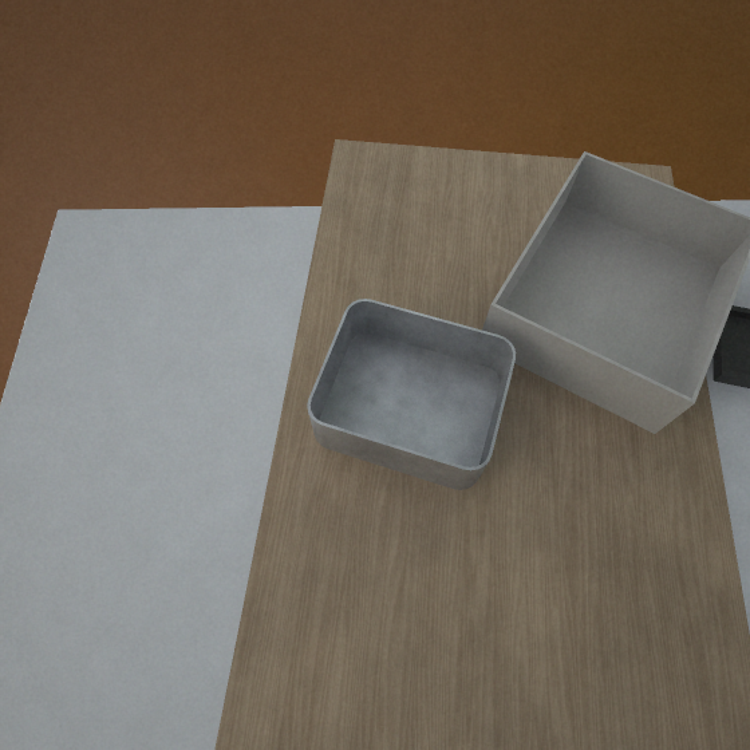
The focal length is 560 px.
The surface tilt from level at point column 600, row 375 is 90 degrees.
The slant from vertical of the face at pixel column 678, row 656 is 90 degrees.
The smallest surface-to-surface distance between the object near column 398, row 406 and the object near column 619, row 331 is 0.015 m.
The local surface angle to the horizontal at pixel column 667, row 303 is 0 degrees.
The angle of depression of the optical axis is 64 degrees.
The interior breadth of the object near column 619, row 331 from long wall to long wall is 0.160 m.
